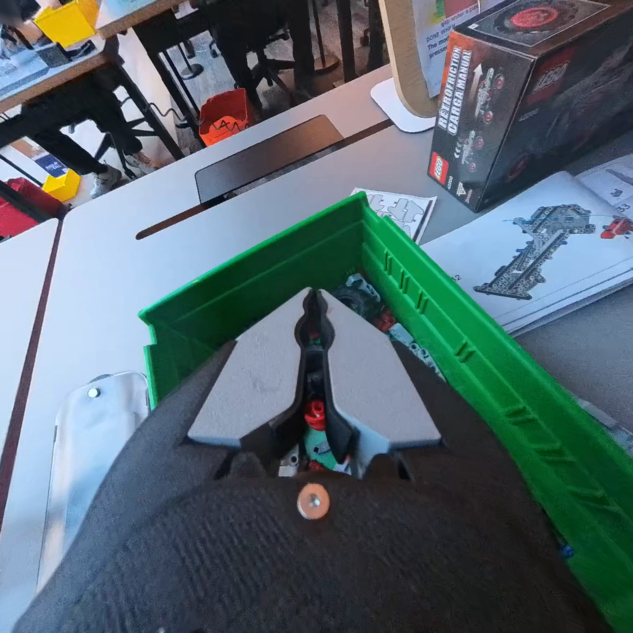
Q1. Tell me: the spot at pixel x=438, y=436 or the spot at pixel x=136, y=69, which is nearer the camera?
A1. The spot at pixel x=438, y=436.

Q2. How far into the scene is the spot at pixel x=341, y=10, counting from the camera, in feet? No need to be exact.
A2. 5 feet.

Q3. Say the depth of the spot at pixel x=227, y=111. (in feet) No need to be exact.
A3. 6 feet.

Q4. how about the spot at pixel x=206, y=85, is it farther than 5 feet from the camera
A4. Yes.

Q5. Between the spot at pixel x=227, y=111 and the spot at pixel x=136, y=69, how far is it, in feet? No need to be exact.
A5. 8 feet.

